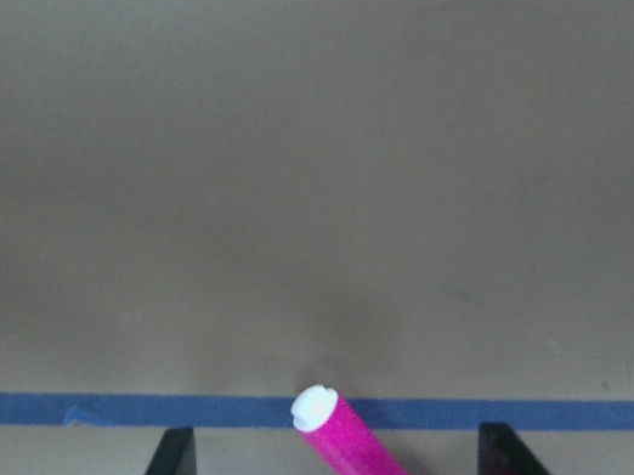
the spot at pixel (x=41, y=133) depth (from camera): 148 mm
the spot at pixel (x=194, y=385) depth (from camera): 163 mm
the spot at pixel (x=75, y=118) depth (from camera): 148 mm
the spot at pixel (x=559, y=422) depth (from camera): 176 mm
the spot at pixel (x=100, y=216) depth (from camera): 153 mm
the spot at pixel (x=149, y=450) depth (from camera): 164 mm
